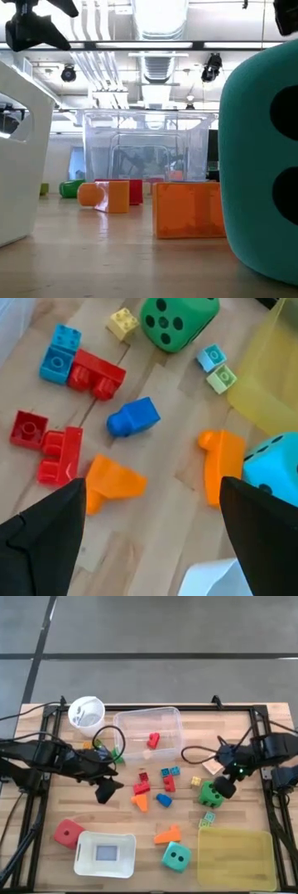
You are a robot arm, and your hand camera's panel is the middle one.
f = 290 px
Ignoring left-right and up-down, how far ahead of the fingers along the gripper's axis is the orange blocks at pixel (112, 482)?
17.1 centimeters
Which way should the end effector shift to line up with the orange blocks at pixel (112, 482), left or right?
left
